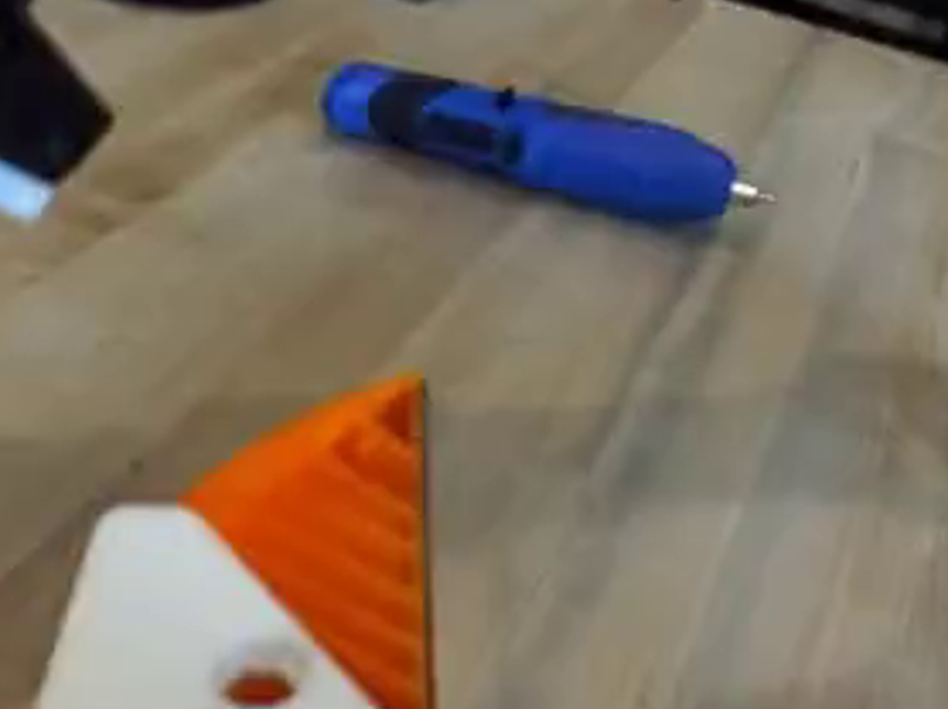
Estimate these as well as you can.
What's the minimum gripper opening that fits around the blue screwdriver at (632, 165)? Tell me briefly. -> 41 millimeters, roughly.
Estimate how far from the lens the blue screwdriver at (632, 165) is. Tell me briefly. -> About 589 millimeters.
